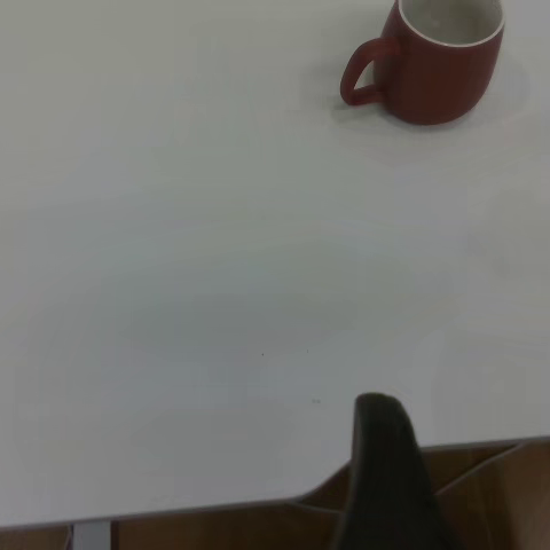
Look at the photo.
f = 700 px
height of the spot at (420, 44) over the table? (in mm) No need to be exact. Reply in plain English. Its height is 97mm.
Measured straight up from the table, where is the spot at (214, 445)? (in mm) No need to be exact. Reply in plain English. It's 0mm up.
